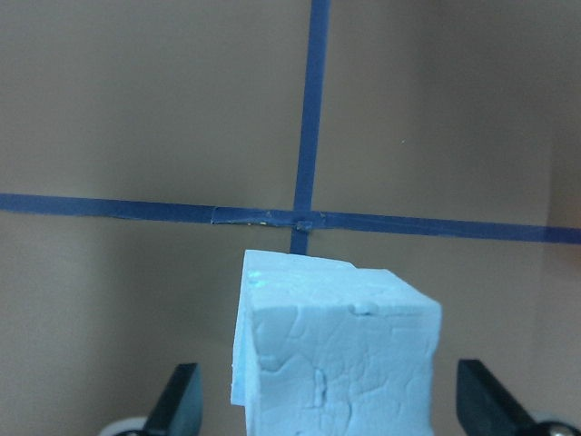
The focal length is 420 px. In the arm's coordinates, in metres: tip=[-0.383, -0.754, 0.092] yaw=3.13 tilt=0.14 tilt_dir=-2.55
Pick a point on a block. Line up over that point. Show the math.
Block: pixel (336, 342)
Where the gripper would land: (325, 370)
Offset right in the picture ≈ -0.003 m
Offset up in the picture ≈ 0.024 m
Picture right, in the arm's axes = (cos(yaw), sin(yaw)) = (cos(3.13), sin(3.13)) = (-1.000, 0.012)
Picture up, in the arm's axes = (-sin(yaw), cos(yaw)) = (-0.012, -1.000)
Move = offset right * picture right + offset up * picture up = -0.003 * (-1.000, 0.012) + 0.024 * (-0.012, -1.000) = (0.003, -0.024) m
Target = tip + move = (-0.383, -0.754) + (0.003, -0.024) = (-0.380, -0.778) m
Length of the move = sqrt(0.003^2 + (-0.024)^2) = 0.024 m
Lined up to begin with (within 0.02 m)? 0.024 >= 0.02, so no
